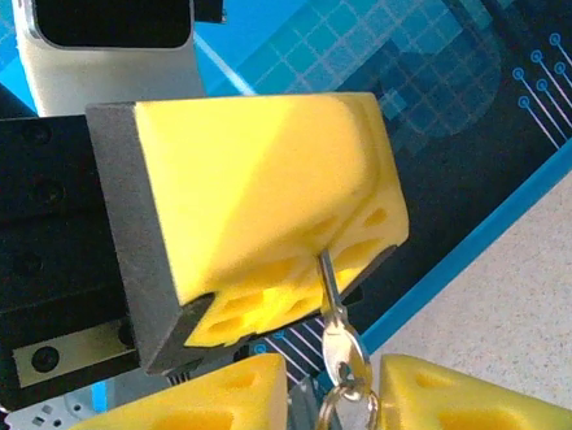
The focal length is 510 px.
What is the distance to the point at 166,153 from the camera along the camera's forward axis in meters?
0.082

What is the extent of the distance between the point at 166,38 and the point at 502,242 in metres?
0.631

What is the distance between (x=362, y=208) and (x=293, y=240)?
1.2 centimetres

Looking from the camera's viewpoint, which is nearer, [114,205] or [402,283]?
[114,205]

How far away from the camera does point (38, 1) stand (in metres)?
0.130

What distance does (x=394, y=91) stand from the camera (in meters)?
0.702

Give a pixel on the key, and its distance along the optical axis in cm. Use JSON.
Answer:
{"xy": [336, 330], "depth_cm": 9.6}

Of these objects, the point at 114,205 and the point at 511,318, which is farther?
the point at 511,318

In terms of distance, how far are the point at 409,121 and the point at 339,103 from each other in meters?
0.672

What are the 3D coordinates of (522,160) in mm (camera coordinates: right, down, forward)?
(362, -83, 750)

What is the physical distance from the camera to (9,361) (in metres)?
0.125

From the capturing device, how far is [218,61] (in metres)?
0.666

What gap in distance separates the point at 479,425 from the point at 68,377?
101 millimetres

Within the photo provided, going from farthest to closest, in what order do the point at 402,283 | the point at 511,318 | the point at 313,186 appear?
1. the point at 402,283
2. the point at 511,318
3. the point at 313,186

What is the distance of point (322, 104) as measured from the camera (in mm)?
77

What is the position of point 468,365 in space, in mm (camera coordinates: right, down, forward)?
(206, 170, 565)

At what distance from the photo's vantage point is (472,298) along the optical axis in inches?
25.26

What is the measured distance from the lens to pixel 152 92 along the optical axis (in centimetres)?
15.0
